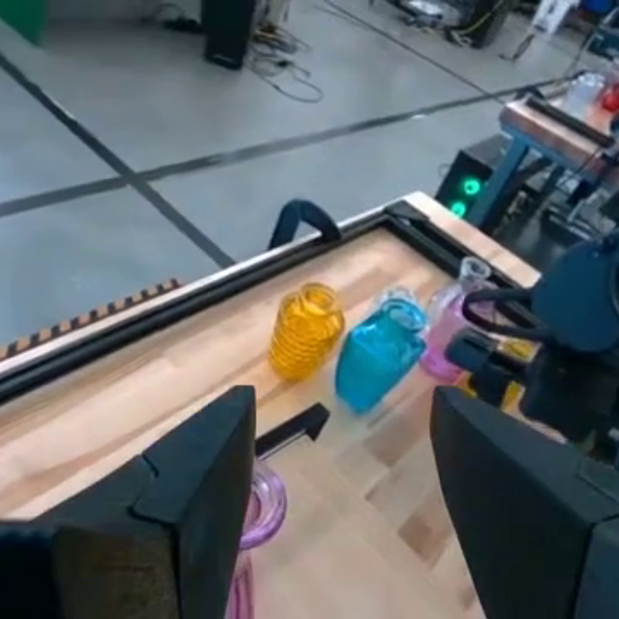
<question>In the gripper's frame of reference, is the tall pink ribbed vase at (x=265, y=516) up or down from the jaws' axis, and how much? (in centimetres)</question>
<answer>Shift 7.1cm down.</answer>
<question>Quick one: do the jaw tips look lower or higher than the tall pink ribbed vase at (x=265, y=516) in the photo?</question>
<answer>In the photo, the jaw tips appear higher than the tall pink ribbed vase at (x=265, y=516).</answer>
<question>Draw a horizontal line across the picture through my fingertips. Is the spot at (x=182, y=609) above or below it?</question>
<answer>The spot at (x=182, y=609) appears below the fingertips in the picture.</answer>
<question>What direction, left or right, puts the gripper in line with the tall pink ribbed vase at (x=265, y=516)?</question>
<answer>left</answer>
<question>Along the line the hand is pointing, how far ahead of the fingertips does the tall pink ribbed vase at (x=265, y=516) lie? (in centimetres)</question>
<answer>5.5cm or so.</answer>
